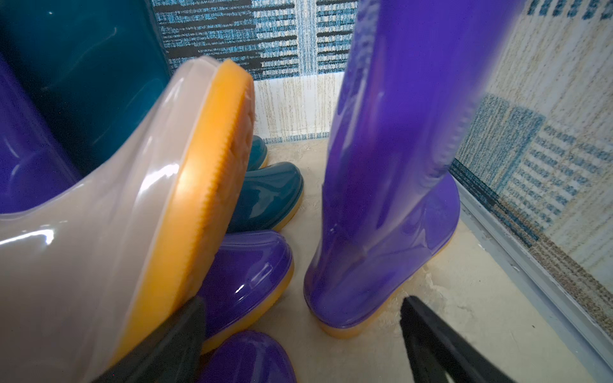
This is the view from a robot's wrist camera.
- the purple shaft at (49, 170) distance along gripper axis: 2in
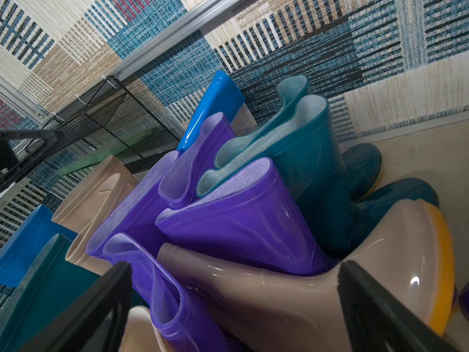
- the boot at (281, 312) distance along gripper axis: 3in
